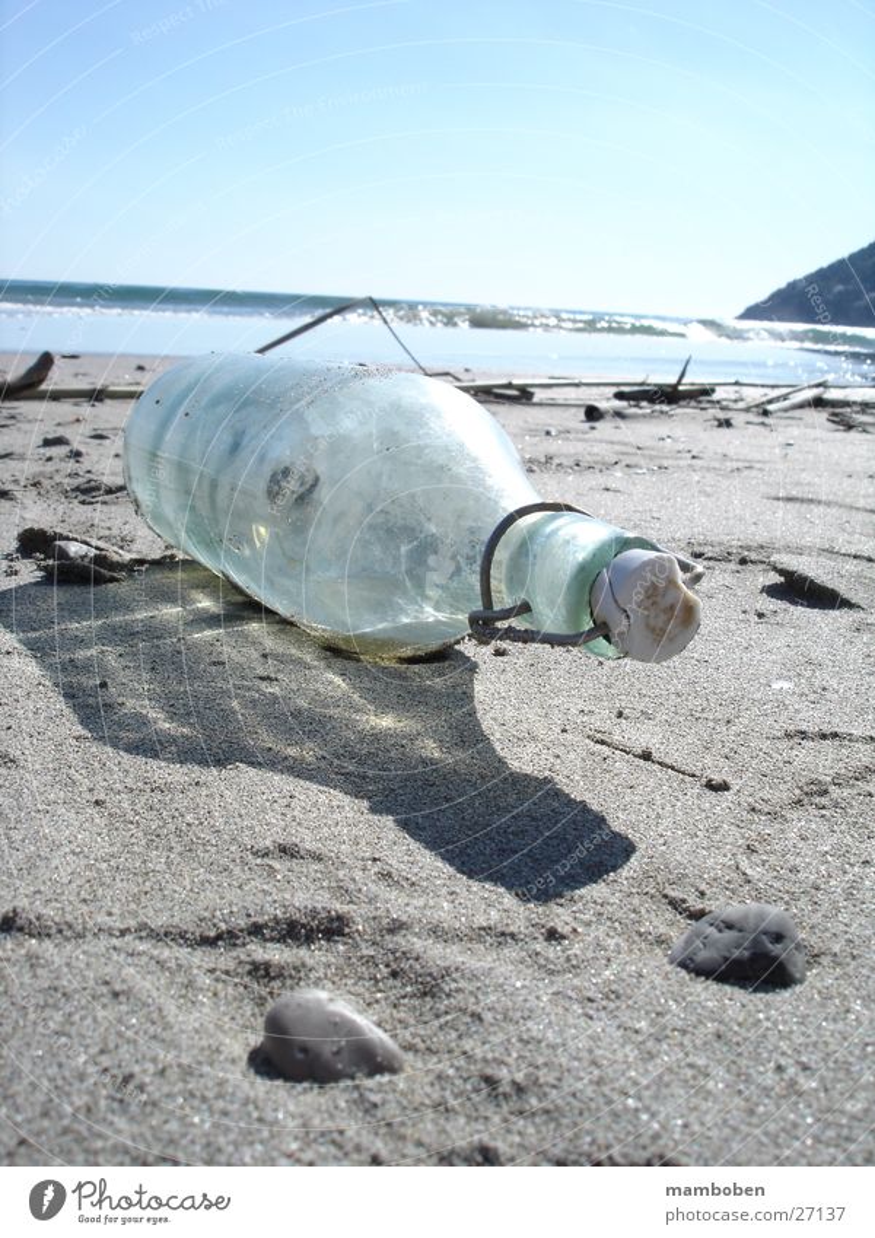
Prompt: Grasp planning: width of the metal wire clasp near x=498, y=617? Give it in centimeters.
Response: roughly 3.5cm

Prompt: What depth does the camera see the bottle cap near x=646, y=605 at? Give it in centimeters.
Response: roughly 36.3cm

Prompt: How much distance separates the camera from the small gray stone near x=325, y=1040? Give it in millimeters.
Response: roughly 308mm

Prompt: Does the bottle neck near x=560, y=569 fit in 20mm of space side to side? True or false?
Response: false

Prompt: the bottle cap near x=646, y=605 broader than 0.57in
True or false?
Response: true

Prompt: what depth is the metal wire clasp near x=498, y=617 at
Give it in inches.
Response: roughly 15.4in

